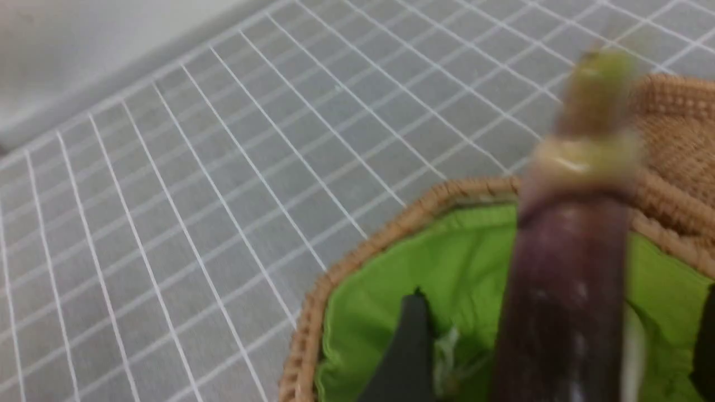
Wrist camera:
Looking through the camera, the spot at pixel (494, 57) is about 20.8 inches away.
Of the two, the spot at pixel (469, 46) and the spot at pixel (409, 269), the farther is the spot at pixel (469, 46).
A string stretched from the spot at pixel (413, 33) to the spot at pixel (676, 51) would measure 10.6 inches.
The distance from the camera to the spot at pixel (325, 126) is 21.0 inches.
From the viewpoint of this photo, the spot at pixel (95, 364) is 16.7 inches away.
